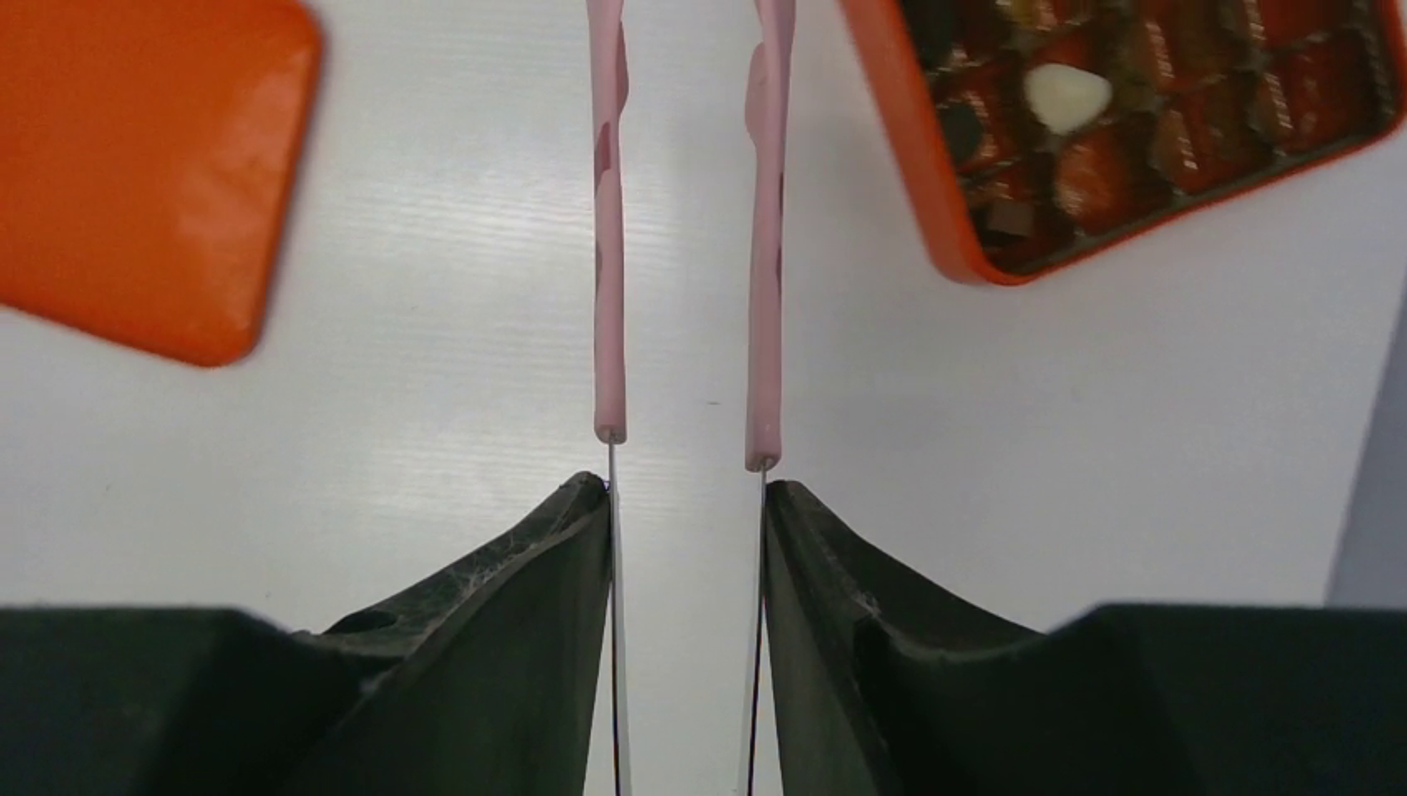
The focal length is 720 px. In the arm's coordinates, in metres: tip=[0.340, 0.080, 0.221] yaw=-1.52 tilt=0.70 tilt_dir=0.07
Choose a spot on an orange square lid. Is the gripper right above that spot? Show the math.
Orange square lid: at (153, 87)
Going straight down, the gripper lands at: (698, 357)
Gap right in the image: about -0.262 m
Gap up in the image: about 0.127 m
Image right, in the arm's axes = (cos(yaw), sin(yaw)) = (cos(-1.52), sin(-1.52)) = (0.051, -0.999)
Image up, in the arm's axes = (-sin(yaw), cos(yaw)) = (0.999, 0.051)
Move = gap right * image right + gap up * image up = -0.262 * (0.051, -0.999) + 0.127 * (0.999, 0.051) = (0.114, 0.268) m
Goal = tip + move = (0.340, 0.080) + (0.114, 0.268) = (0.454, 0.348) m
Length of the move = sqrt(0.114^2 + 0.268^2) = 0.291 m
Lined up (within 0.02 m)? 0.291 >= 0.02, so no
